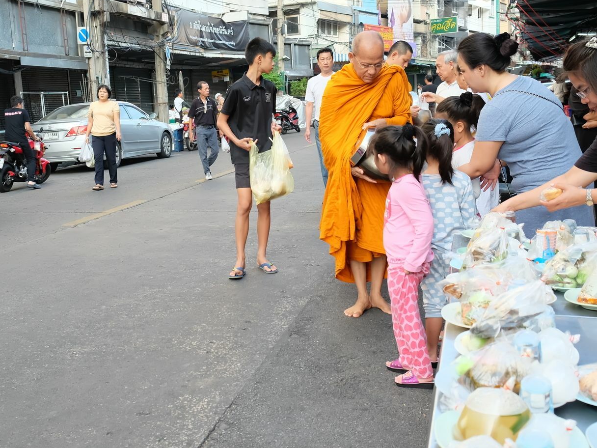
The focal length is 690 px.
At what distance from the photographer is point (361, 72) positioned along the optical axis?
14.0ft

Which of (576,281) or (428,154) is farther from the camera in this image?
(428,154)

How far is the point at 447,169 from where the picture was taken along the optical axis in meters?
3.48

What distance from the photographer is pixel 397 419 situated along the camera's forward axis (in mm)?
3087

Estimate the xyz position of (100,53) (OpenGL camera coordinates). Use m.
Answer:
(-5.82, 5.03, -20.07)

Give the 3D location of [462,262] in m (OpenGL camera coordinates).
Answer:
(0.60, -0.14, -2.59)

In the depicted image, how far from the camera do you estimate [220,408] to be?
10.5ft

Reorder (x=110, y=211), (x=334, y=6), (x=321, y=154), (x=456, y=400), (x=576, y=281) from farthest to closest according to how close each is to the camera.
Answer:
(x=334, y=6) > (x=110, y=211) > (x=321, y=154) > (x=576, y=281) > (x=456, y=400)

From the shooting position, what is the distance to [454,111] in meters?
4.47

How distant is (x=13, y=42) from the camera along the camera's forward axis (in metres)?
17.1

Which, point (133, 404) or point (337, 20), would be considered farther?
point (337, 20)

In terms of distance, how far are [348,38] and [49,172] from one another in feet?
108

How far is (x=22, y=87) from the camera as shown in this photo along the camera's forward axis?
719 inches

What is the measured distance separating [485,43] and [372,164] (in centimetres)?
85

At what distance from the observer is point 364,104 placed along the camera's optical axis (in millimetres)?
4364

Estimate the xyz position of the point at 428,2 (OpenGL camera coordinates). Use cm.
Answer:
(955, 1643, -5271)

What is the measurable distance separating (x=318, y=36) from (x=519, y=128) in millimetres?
36945

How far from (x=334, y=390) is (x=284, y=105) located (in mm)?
22312

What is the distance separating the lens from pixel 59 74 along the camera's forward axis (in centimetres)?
1984

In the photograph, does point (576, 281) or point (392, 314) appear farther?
point (392, 314)

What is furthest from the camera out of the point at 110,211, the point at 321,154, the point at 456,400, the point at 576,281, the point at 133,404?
the point at 110,211

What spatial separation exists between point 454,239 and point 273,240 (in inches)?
139

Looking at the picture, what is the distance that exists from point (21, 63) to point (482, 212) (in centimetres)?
1569
